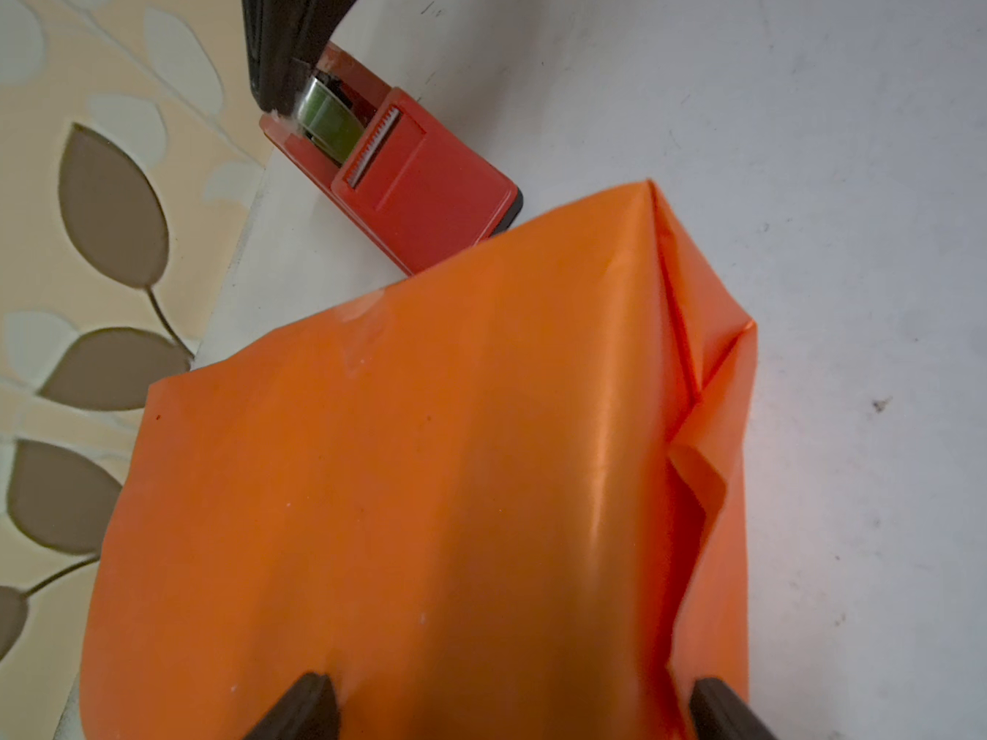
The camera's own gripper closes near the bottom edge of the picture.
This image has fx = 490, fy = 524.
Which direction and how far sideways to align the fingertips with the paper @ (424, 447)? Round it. Left by 0.02m
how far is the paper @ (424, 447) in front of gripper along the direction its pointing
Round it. 0.03m
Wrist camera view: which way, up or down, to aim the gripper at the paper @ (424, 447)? Up
